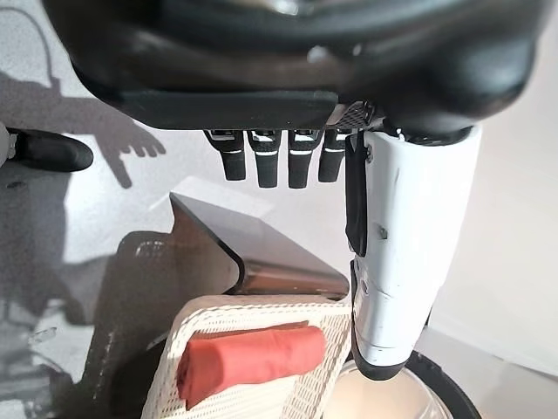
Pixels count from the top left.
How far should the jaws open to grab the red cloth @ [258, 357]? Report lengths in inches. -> roughly 2.8 inches
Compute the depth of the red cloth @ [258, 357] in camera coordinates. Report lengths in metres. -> roughly 0.352 metres
